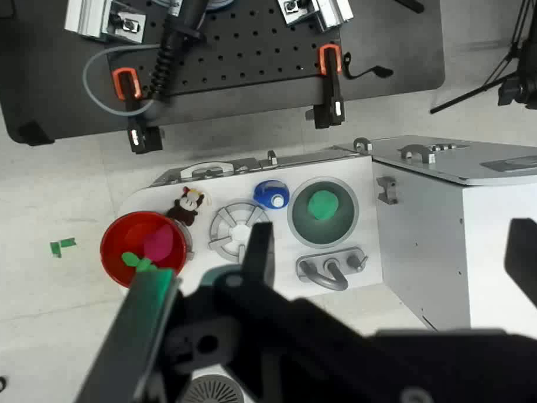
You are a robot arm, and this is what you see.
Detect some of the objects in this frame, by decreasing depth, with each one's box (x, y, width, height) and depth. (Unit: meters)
- green object: [307, 189, 32, 32], 0.957 m
- small plush toy: [166, 187, 38, 40], 0.869 m
- pink object: [143, 225, 30, 37], 0.861 m
- green object: [121, 252, 20, 15], 0.852 m
- red bowl: [100, 211, 87, 76], 0.847 m
- blue bottle: [254, 180, 36, 30], 0.824 m
- orange black clamp: [308, 44, 37, 85], 0.567 m
- orange black clamp: [112, 67, 51, 87], 0.543 m

